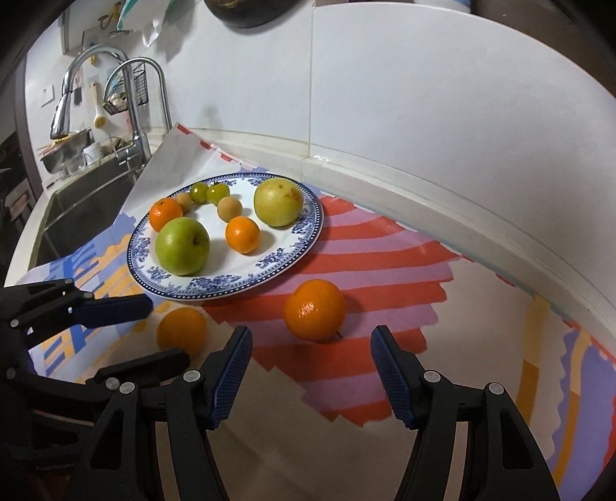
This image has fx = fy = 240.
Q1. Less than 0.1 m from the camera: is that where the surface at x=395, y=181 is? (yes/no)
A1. No.

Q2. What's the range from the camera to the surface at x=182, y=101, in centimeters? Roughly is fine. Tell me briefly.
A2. The camera sees the surface at x=182, y=101 at a depth of 38 cm.

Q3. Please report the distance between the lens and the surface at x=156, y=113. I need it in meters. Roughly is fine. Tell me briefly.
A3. The estimated depth of the surface at x=156, y=113 from the camera is 0.49 m.

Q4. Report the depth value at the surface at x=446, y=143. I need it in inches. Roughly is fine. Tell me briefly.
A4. Seen from the camera, the surface at x=446, y=143 lies at a depth of 7 in.

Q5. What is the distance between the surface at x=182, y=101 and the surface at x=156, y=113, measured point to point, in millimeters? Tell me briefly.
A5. Going straight from the surface at x=182, y=101 to the surface at x=156, y=113 covers 232 mm.

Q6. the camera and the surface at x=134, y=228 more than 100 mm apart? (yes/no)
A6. Yes.

